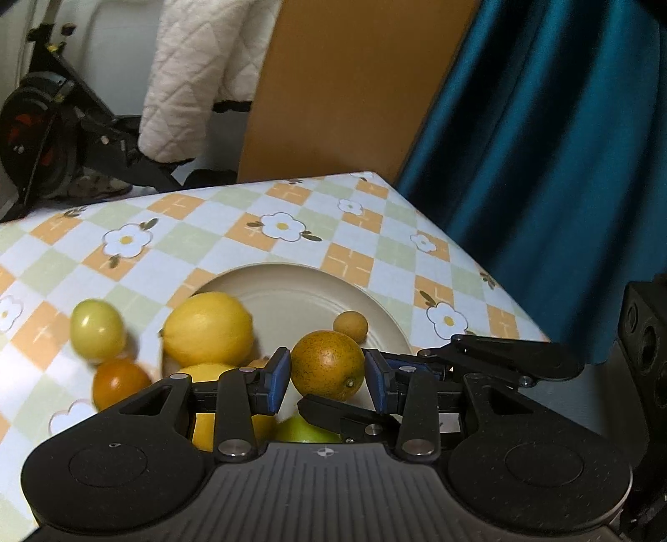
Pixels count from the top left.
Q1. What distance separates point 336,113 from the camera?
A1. About 49.1 centimetres.

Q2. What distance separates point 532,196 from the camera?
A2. About 43.4 centimetres.

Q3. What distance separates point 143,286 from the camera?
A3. About 24.5 centimetres.

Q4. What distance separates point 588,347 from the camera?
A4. About 36.2 centimetres.

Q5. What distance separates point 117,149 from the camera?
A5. About 72.6 centimetres.

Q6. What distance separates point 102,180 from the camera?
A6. About 95.3 centimetres.

